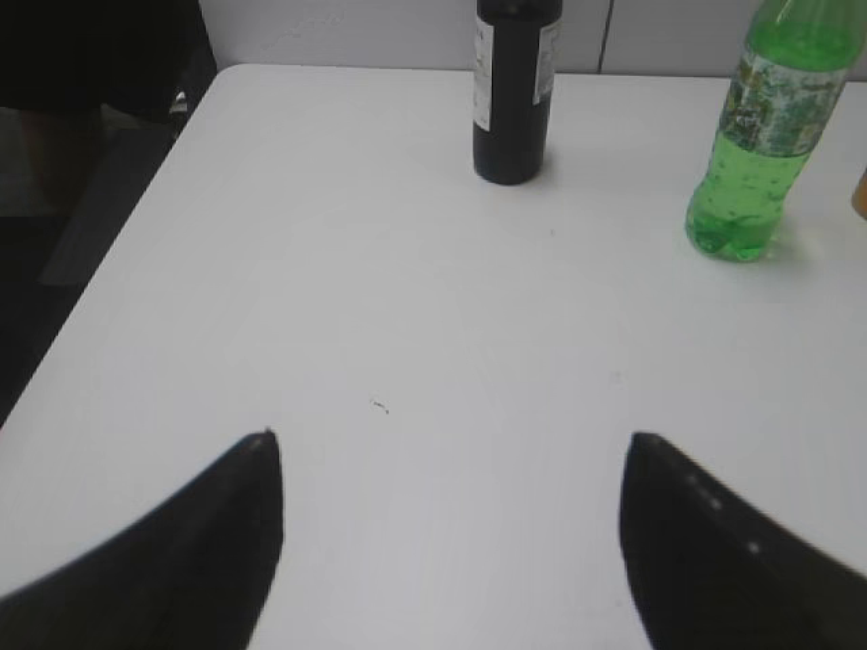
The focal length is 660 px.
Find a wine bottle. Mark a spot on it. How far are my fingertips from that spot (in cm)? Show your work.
Where the fingertips would meet: at (449, 486), depth: about 12.0 cm
Wine bottle: at (516, 30), depth: about 43.3 cm
Ahead = object depth - fingertip depth = 43.3 - 12.0 = 31.3 cm
Right of the fingertips: about 4.9 cm
Down from the fingertips: about -21.1 cm
Total distance = sqrt(ahead^2 + right^2 + down^2) = sqrt(31.3^2 + 4.9^2 + (-21.1)^2) = 38.1 cm
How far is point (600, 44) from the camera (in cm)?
63.5
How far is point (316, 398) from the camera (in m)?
0.386
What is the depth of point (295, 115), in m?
0.587
